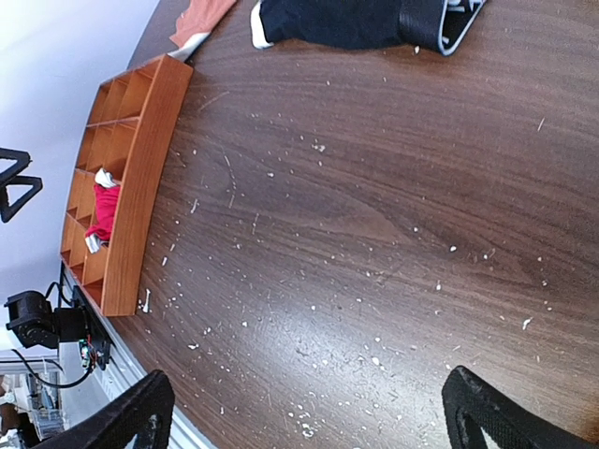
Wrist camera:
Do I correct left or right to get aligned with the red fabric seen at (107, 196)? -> For the red fabric seen at (107, 196), it's left.
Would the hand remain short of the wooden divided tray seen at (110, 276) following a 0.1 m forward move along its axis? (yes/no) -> yes
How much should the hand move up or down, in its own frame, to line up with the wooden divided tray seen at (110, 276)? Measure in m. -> Go 0.107 m down.
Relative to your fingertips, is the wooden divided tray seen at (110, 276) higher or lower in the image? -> The wooden divided tray seen at (110, 276) is higher in the image.
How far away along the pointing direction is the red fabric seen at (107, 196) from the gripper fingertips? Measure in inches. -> 11.0 in more.
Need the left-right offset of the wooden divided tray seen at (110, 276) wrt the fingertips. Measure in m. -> Should be 0.238 m left.
